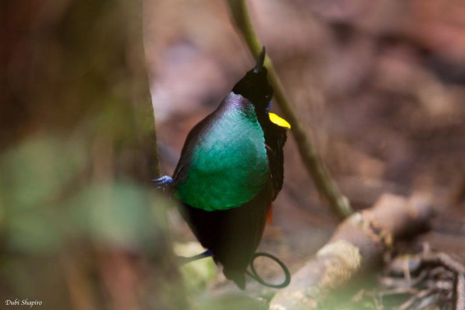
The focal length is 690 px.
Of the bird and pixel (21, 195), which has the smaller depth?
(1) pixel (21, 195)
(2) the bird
1
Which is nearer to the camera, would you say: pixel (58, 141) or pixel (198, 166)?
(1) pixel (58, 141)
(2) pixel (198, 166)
1
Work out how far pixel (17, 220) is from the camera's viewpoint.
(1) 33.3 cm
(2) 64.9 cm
1
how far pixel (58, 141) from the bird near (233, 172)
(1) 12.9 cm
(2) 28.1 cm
1
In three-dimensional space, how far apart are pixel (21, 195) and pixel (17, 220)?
1.2 cm
